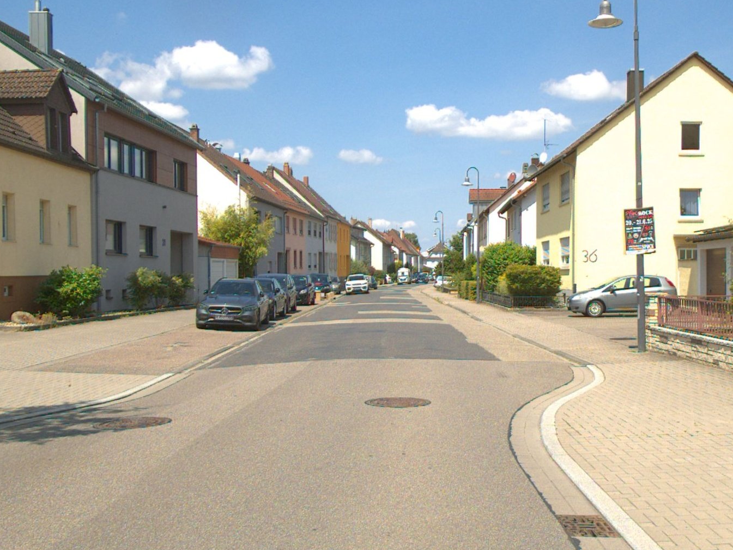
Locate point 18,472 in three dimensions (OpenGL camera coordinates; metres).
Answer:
(-2.88, -1.57, -7.52)

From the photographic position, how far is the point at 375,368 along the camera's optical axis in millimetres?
14623

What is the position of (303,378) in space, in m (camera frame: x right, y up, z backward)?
(-0.97, -1.54, -13.83)

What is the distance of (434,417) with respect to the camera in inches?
382

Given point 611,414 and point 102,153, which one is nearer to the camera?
point 611,414

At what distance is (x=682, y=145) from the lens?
39565 mm

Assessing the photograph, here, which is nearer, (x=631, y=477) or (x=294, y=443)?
(x=631, y=477)

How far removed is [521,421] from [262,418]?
2871 millimetres

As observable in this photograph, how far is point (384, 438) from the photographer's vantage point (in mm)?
8490

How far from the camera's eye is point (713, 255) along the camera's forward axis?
29.6 metres

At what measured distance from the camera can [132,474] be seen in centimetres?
725

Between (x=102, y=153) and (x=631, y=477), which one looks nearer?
(x=631, y=477)

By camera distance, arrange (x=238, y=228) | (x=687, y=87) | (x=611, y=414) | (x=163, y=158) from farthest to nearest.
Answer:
(x=238, y=228), (x=163, y=158), (x=687, y=87), (x=611, y=414)

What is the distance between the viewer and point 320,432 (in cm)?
892

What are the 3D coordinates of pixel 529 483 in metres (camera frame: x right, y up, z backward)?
(1.25, -1.52, -6.64)

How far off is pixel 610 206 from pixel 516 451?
31.1 m

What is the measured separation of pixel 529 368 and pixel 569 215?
25.3 meters

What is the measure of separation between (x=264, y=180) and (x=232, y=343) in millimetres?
58865

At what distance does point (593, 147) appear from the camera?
122 feet

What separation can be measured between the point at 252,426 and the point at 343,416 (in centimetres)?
123

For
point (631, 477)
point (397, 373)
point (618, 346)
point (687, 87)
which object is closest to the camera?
point (631, 477)

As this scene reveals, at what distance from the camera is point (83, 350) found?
1946 centimetres

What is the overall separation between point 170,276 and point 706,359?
32.3m
